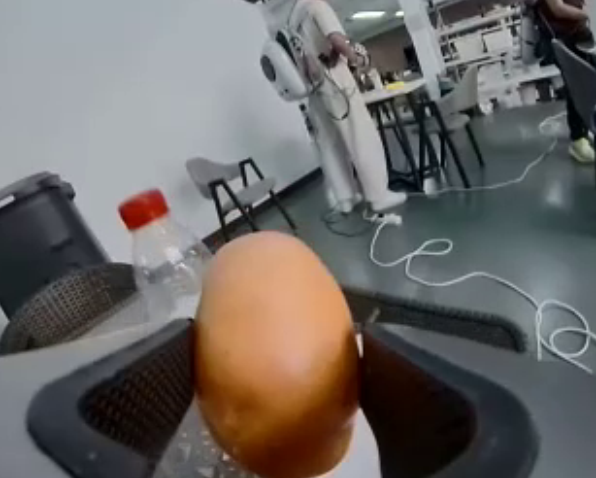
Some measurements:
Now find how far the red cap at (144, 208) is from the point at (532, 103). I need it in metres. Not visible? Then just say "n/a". Roughly 4.01 m.
